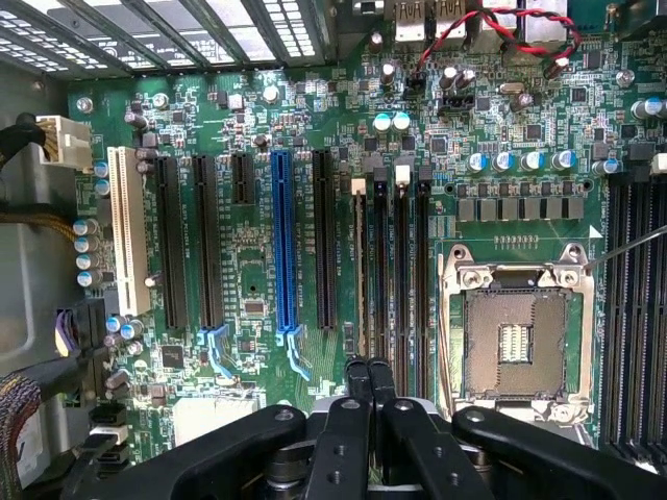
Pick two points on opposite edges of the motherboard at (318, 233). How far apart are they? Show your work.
True span ≈ 27.1 cm
Opposite edges: (76, 242), (608, 223)
Span in the image = sqrt((608 - 76)^2 + (242 - 223)^2) = 532 px
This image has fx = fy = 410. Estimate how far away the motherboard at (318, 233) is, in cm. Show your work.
Distance = focal length * true span / span in the image = 410 * 27.1 / 532 = 20.9 cm
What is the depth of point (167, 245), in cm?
21.3
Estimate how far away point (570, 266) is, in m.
0.199
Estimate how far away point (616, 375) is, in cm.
20.3
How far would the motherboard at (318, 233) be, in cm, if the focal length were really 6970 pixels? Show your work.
Distance = focal length * true span / span in the image = 6970 * 27.1 / 532 = 355.1 cm
